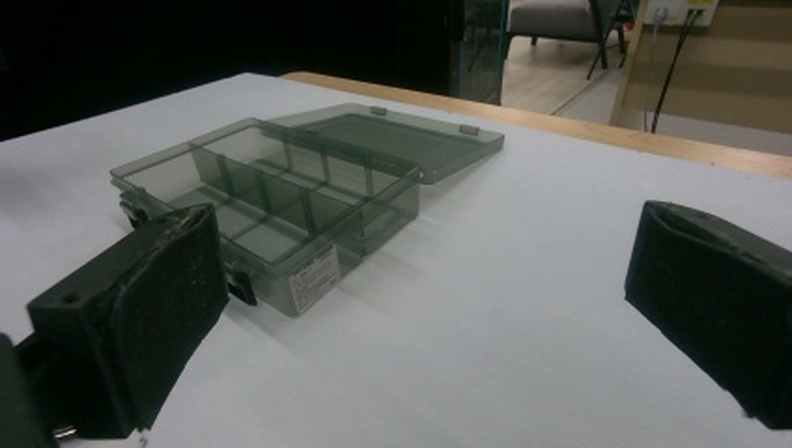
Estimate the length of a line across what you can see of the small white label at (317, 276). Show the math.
Real span ≈ 3.3 cm
Edges: (293, 296), (337, 261)
Span in pixels = √((337 − 293)² + (296 − 261)²) = 56 px
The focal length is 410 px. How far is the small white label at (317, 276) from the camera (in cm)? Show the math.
Distance = focal length × real span ÷ span in pixels = 410 × 3.3 ÷ 56 = 24.2 cm
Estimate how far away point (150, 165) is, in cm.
31.8
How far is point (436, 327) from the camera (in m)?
0.21
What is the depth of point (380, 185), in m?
0.32
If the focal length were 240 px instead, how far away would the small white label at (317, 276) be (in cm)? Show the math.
Distance = focal length × real span ÷ span in pixels = 240 × 3.3 ÷ 56 = 14.1 cm
